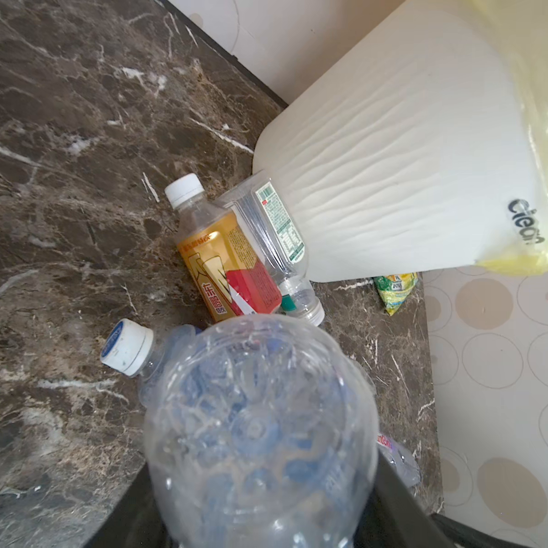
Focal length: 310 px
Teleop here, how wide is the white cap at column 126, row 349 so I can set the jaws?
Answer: 2.8 cm
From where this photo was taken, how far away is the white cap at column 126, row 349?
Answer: 19.6 cm
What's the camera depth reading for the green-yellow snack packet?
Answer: 51.7 cm
